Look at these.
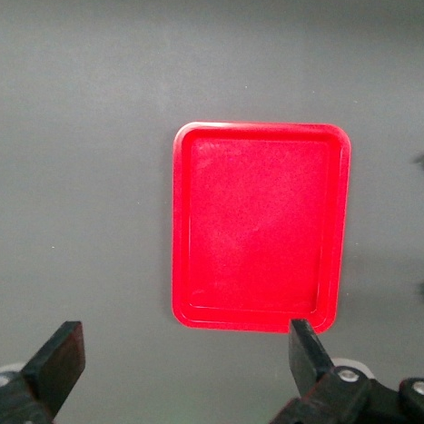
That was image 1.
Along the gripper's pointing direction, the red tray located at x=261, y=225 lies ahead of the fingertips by 410 mm.
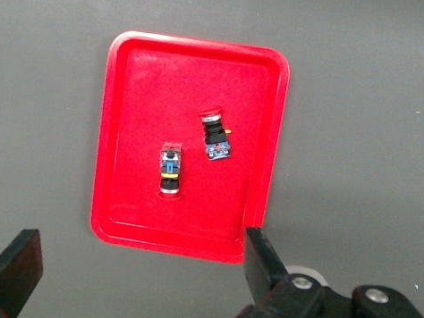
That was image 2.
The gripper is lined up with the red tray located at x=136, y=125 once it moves 36 mm left and 20 mm up.
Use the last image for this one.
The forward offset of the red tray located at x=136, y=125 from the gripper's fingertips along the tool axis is 387 mm.
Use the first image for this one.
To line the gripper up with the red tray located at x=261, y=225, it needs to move 94 mm right.
